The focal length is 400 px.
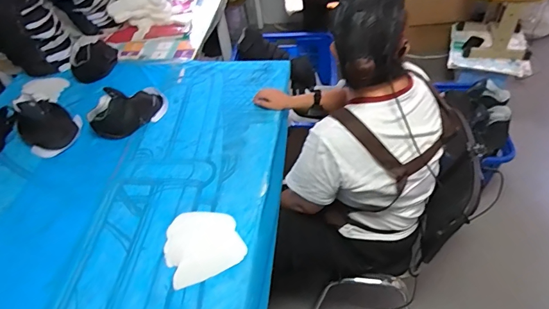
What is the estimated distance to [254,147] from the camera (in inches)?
50.31

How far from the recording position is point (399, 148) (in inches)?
39.96

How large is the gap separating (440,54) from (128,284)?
92.09 inches

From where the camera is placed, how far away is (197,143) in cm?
132.3

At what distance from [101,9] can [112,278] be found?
1.290 metres

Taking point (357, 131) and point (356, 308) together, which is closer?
point (357, 131)

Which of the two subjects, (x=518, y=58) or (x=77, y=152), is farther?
(x=518, y=58)

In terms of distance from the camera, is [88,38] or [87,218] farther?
[88,38]

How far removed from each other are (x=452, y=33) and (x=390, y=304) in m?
1.819

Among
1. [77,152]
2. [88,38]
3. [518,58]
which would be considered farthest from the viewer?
[518,58]

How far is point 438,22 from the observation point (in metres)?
2.594

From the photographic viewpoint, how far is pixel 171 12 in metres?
1.880

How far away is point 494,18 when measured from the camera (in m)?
2.357

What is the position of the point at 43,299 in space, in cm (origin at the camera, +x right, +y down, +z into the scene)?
(-59.0, 37.1, 102.8)

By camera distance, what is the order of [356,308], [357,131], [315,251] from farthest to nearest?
[356,308] → [315,251] → [357,131]

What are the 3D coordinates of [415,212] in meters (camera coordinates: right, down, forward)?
(0.407, 0.168, 1.167)

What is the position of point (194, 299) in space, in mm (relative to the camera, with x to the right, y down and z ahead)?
(-196, 354, 983)

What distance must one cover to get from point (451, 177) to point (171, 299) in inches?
34.77

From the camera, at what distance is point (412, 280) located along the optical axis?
1.336 m

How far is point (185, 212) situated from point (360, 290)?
86.1 cm

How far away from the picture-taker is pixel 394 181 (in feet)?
3.387

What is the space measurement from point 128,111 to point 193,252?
0.594 meters

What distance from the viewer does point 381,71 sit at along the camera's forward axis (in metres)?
0.948
